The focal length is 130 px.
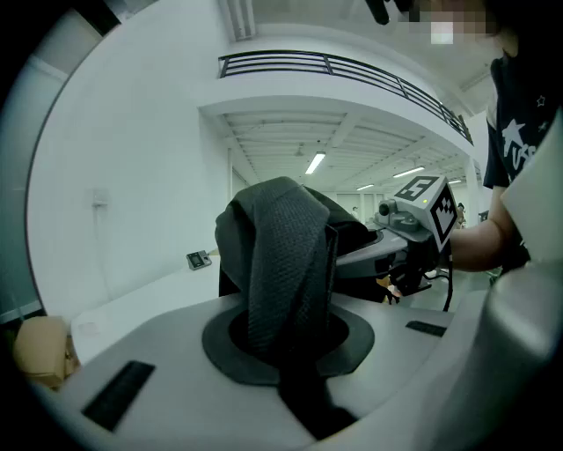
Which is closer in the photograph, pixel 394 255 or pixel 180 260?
pixel 394 255

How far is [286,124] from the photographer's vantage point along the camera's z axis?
1868 millimetres

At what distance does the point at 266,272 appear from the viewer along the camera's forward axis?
64mm

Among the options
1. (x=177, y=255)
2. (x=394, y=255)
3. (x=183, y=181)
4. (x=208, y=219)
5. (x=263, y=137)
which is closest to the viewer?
(x=394, y=255)

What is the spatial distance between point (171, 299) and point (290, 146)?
120.25 inches

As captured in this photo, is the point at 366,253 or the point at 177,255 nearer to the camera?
the point at 366,253

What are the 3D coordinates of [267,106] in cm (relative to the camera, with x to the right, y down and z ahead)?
(-17.2, -136.7, 122.6)

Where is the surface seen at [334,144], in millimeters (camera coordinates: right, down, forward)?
(995, -1530, 2230)

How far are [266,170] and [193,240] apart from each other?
3.379 meters

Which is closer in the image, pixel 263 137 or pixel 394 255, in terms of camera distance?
pixel 394 255

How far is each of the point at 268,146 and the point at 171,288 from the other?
289.0 centimetres

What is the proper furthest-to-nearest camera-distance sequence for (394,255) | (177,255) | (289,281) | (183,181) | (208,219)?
(208,219), (183,181), (177,255), (394,255), (289,281)

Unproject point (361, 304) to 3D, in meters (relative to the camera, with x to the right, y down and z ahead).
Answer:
(0.048, 0.049, 0.068)

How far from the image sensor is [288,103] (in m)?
1.197

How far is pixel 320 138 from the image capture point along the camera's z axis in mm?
2280

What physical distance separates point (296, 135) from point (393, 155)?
2.639m

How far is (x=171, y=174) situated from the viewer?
855mm

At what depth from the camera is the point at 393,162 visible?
112.77 inches

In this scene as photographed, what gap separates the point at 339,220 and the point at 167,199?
1181 mm

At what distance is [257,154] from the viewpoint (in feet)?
9.620

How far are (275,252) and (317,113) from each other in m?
2.323

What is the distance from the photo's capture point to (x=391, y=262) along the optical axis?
0.137 meters

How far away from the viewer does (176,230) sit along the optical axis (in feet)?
3.018
